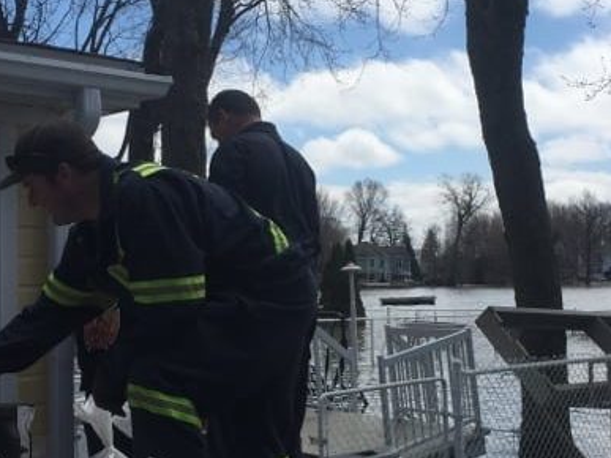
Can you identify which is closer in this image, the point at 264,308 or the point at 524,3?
the point at 264,308

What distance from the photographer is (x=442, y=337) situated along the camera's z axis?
847 cm

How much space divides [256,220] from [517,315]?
22.2 feet

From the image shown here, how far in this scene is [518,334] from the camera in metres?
9.92

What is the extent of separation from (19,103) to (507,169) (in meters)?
5.51

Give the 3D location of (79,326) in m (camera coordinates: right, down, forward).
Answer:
(-0.71, 0.31, 3.45)

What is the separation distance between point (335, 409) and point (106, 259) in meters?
6.05

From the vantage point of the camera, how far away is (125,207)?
9.46ft

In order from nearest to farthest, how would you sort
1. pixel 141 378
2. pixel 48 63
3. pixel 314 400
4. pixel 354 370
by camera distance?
pixel 141 378, pixel 48 63, pixel 314 400, pixel 354 370

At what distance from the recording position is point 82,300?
3.36 metres

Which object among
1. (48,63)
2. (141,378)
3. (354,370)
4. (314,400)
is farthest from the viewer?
(354,370)

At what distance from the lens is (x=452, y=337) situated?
8089 millimetres

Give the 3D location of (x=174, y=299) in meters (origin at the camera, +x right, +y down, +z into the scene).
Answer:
(-0.34, 0.18, 2.84)

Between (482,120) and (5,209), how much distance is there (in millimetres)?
5630

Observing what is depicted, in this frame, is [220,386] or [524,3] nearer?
[220,386]

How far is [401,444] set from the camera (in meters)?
7.67

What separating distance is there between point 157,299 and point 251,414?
506 mm

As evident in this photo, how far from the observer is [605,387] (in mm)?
8526

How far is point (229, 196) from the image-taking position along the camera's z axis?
3100 millimetres

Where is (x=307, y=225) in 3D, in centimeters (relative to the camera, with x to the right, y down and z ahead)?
(1, -2, 447)

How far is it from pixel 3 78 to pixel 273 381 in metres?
2.58

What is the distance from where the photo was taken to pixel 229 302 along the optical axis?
2.98 metres

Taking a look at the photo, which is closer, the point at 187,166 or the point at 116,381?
the point at 116,381
